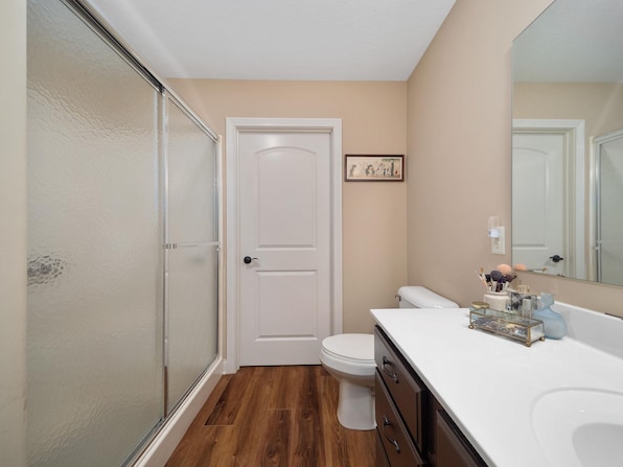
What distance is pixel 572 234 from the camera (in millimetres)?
766

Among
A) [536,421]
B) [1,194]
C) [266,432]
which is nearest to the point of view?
[536,421]

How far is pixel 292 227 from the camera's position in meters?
2.14

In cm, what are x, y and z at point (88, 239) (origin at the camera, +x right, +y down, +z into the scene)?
(-77, 2, 91)

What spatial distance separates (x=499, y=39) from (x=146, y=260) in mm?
1817

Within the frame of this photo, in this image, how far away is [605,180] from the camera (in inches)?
26.6

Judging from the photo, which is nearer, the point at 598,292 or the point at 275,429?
the point at 598,292

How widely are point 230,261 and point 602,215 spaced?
201 cm

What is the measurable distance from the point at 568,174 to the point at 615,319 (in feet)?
1.39

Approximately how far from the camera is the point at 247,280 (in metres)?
2.13

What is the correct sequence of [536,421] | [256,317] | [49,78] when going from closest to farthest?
[536,421] → [49,78] → [256,317]

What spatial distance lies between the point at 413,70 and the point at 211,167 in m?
1.70

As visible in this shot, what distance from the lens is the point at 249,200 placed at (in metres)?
2.12

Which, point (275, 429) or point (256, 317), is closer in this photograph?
point (275, 429)

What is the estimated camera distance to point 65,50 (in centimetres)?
84

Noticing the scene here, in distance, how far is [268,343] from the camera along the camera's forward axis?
2125mm

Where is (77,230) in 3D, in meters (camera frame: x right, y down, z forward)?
(-0.77, -0.01, 0.87)

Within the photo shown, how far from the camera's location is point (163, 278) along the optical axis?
133 centimetres

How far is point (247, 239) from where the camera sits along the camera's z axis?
6.99 feet

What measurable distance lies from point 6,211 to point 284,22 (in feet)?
5.21

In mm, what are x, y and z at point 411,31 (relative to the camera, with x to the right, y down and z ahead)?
(616, -1237, 1576)

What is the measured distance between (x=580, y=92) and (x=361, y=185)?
1.40 m

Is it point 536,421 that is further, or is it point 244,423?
point 244,423
